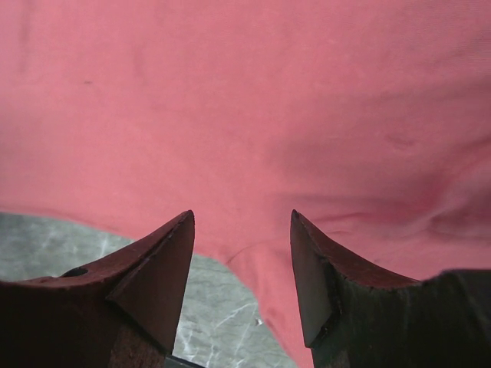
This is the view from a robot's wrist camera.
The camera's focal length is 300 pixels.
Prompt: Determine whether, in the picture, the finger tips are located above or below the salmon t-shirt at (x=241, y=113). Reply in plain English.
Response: The finger tips appear below the salmon t-shirt at (x=241, y=113) in the picture.

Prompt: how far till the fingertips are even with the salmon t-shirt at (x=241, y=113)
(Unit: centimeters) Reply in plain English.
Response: Around 7.7cm to go.

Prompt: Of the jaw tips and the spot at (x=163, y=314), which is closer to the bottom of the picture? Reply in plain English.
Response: The spot at (x=163, y=314) is closer to the bottom edge than the jaw tips.

